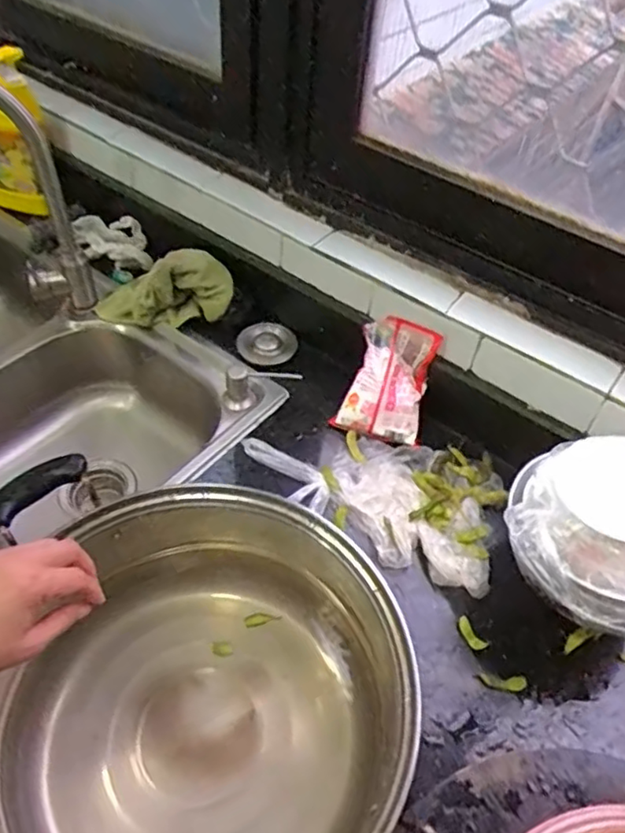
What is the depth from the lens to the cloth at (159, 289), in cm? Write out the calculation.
Edge pixels: (95, 306), (233, 280)
True size parallel to the image plane ≈ 20.5 cm
Size in pixels = √((233 − 95)² + (306 − 280)²) = 140 px
Focal length ≈ 620 px
Depth = focal length × true size / size in pixels = 620 × 20.5 / 140 = 90.8 cm
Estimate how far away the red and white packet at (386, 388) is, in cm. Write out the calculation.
Edge pixels: (403, 319), (372, 437)
True size parallel to the image plane ≈ 15.4 cm
Size in pixels = √((403 − 372)² + (437 − 319)²) = 122 px
Depth = focal length × true size / size in pixels = 620 × 15.4 / 122 = 78.3 cm
